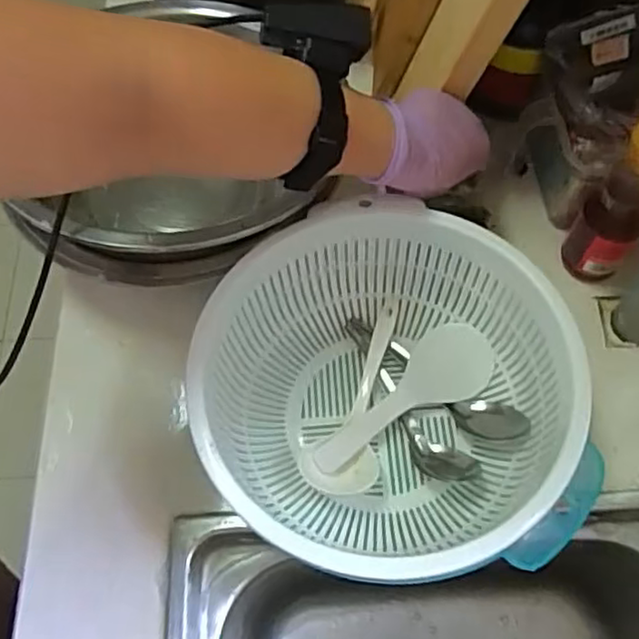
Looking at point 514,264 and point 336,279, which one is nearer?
point 514,264

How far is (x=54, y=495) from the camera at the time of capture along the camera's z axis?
1.840 feet

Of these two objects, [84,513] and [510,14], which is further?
[84,513]

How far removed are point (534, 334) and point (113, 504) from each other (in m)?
0.37

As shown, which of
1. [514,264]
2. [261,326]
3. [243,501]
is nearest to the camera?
[243,501]

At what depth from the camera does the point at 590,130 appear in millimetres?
546

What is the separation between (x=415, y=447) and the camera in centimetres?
52.6

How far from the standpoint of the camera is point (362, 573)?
1.277ft

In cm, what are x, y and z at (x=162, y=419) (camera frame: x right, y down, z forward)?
(-13.9, 8.9, 58.6)

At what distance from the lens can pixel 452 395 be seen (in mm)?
539

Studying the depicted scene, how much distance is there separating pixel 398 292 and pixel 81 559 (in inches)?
13.74

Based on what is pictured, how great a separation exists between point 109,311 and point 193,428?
21.4 cm

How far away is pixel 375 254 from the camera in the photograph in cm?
55.3

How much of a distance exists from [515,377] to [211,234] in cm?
26.9

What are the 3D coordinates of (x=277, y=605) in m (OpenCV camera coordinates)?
(-0.043, 0.293, 0.674)

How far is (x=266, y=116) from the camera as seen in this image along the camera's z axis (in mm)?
363

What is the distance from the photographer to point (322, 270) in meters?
0.56

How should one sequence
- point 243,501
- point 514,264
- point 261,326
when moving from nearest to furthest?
point 243,501
point 514,264
point 261,326

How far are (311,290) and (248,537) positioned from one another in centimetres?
21.1

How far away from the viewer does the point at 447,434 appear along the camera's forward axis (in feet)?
1.75

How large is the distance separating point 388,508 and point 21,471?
1.06m

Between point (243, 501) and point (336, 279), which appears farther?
point (336, 279)

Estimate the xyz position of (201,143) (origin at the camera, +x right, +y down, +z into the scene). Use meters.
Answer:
(-0.064, -0.096, 0.361)
